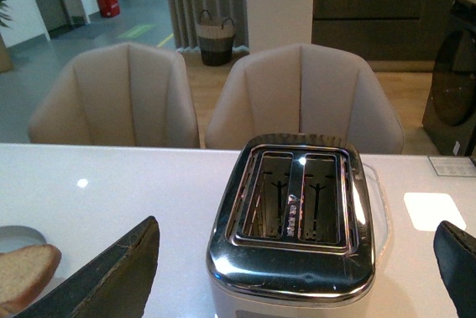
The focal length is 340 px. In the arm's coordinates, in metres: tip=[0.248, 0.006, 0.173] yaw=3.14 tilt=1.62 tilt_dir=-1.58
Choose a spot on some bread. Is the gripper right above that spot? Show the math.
Bread: at (25, 269)
Where the gripper would land: below the image
Error right in the image ~ -0.309 m
Error up in the image ~ 0.215 m
Image right, in the arm's axes = (cos(yaw), sin(yaw)) = (cos(3.14), sin(3.14)) = (-1.000, 0.002)
Image up, in the arm's axes = (-sin(yaw), cos(yaw)) = (-0.002, -1.000)
Move = error right * image right + error up * image up = -0.309 * (-1.000, 0.002) + 0.215 * (-0.002, -1.000) = (0.309, -0.216) m
New position = tip + move = (0.248, 0.006) + (0.309, -0.216) = (0.557, -0.210) m
Distance to move = sqrt(0.309**2 + (-0.216)**2) = 0.377 m
Lined up (within 0.02 m)? 0.377 >= 0.02, so no
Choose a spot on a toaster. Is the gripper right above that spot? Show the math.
Toaster: at (294, 228)
Where the gripper would land: below the image
Error right in the image ~ 0.013 m
Error up in the image ~ 0.172 m
Image right, in the arm's axes = (cos(yaw), sin(yaw)) = (cos(3.14), sin(3.14)) = (-1.000, 0.002)
Image up, in the arm's axes = (-sin(yaw), cos(yaw)) = (-0.002, -1.000)
Move = error right * image right + error up * image up = 0.013 * (-1.000, 0.002) + 0.172 * (-0.002, -1.000) = (-0.013, -0.172) m
New position = tip + move = (0.248, 0.006) + (-0.013, -0.172) = (0.235, -0.166) m
Distance to move = sqrt((-0.013)**2 + (-0.172)**2) = 0.172 m
Lined up (within 0.02 m)? 0.172 >= 0.02, so no
